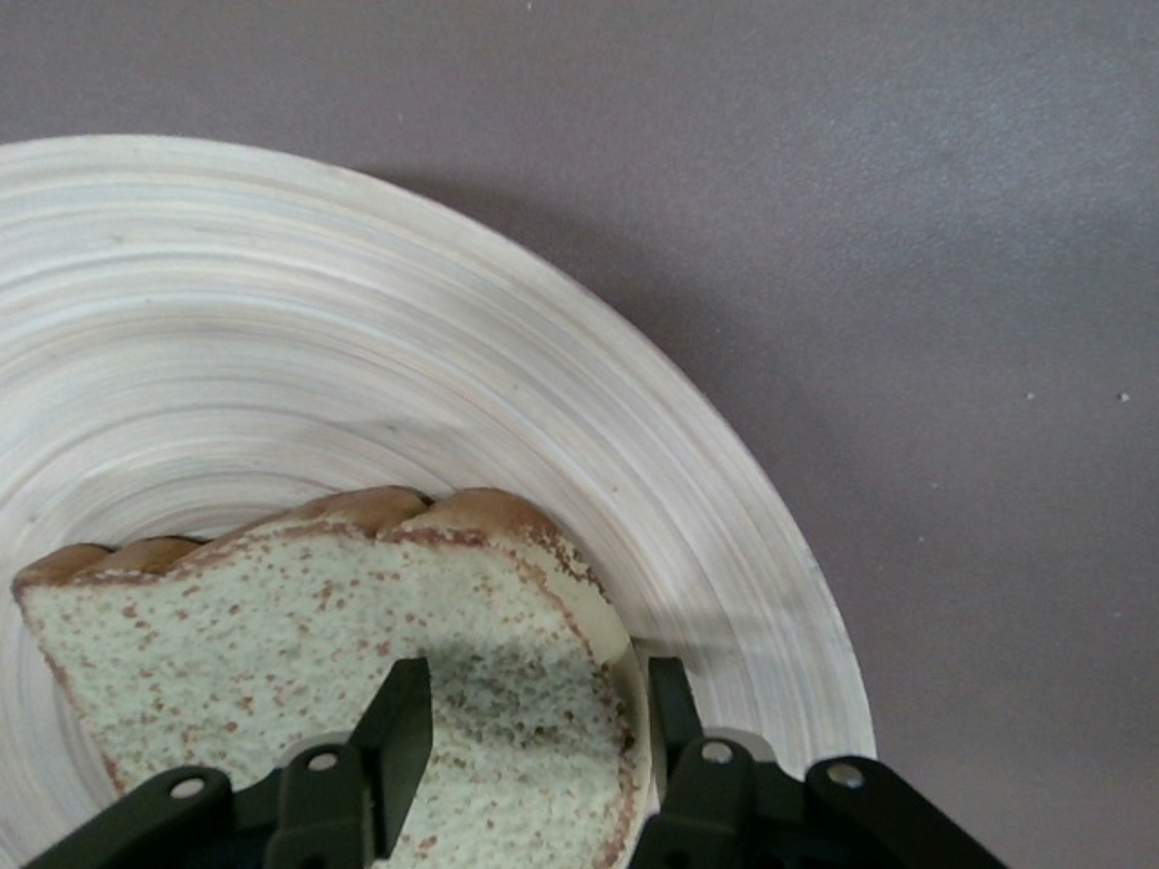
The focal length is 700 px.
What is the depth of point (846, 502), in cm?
17.5
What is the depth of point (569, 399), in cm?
13.7
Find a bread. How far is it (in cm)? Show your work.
Pixel: (236, 647)
Edge pixels: (61, 680), (640, 675)
Size in the image = √((640 - 61)² + (680 - 675)²) = 579 px
True size ≈ 13.5 cm
Distance = focal length · true size / size in the image = 700 · 13.5 / 579 = 16.3 cm
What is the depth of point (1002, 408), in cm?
16.6
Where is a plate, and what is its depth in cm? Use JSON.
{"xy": [247, 334], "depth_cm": 14.8}
